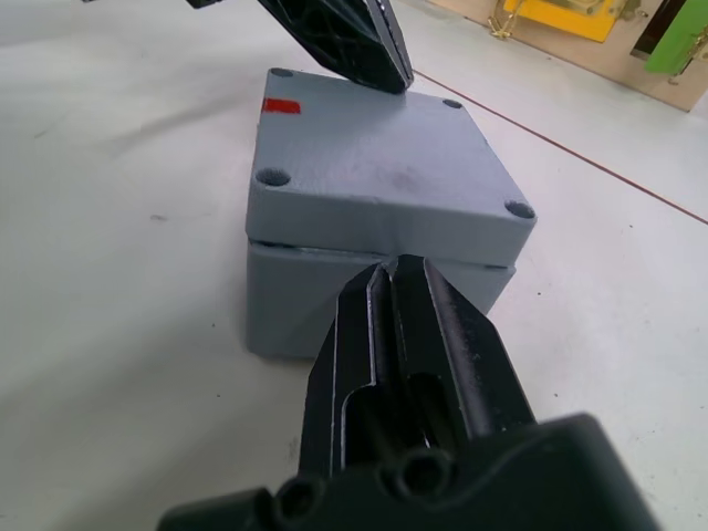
1. Please compute the straight-line distance between the point at <277, 138> and the box at <300, 304>.
4.0 cm
2. does the point at <277, 138> sit closer to the lens than the point at <615, 300> does
Yes or no?
yes
3. Please tell me the depth of the box at <300, 304> as seen from the camera.
10.5 cm
4. Depth reading at the point at <341, 80>?
14.3 cm
5. Does the point at <204, 416> appear deeper in the image than the point at <363, 94>? Yes or no?
no
6. If I'm looking through this camera, how far away is the point at <509, 232>?
10.1 cm
7. How far are the point at <615, 300> and the point at <341, 80> from each other?
13.3 cm
